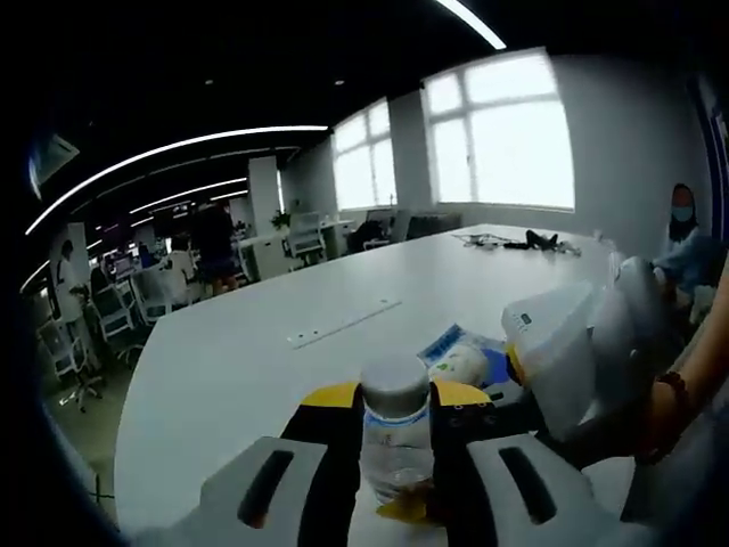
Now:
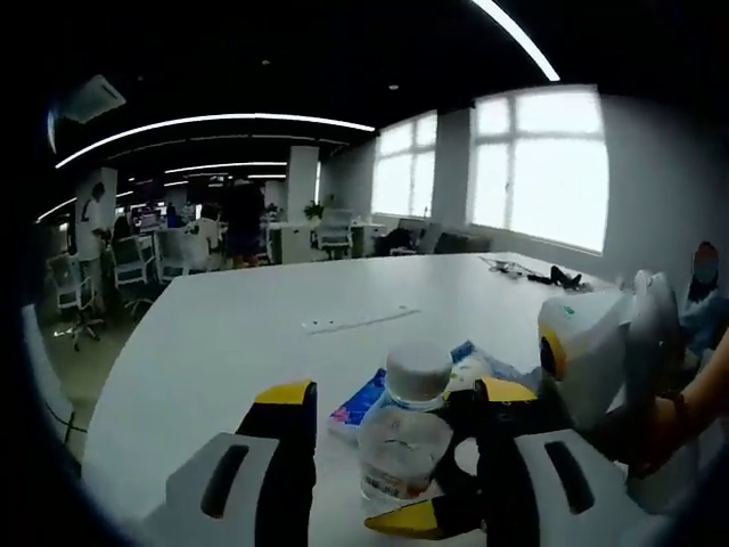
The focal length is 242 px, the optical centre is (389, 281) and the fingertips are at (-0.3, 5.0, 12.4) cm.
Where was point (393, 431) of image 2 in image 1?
[386, 446]
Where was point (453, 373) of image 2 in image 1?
[442, 363]
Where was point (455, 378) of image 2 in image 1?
[445, 370]
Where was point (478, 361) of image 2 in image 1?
[467, 347]
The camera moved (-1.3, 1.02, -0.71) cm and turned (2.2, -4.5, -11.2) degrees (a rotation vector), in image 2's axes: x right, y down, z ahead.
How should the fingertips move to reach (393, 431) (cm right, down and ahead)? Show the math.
Same point in image 1: (386, 446)
Lens distortion: too large to triangulate
Depth ~ 10.8 cm
Right of the camera ~ 0.2 cm
Down from the camera ~ 7.7 cm
From the fingertips = (right, down, depth) - fingertips = (0.2, 7.7, 10.8) - (-0.3, 5.0, 12.4) = (0.5, 2.7, -1.6) cm
If I closed now, would that point be between the fingertips? no
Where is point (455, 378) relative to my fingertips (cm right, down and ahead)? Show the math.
Same point in image 1: (445, 370)
Lens distortion: too large to triangulate
Depth ~ 25.7 cm
Right of the camera ~ 7.6 cm
Down from the camera ~ 11.2 cm
From the fingertips = (right, down, depth) - fingertips = (7.6, 11.2, 25.7) - (-0.3, 5.0, 12.4) = (7.9, 6.2, 13.3) cm
If I closed now, would that point be between the fingertips? no
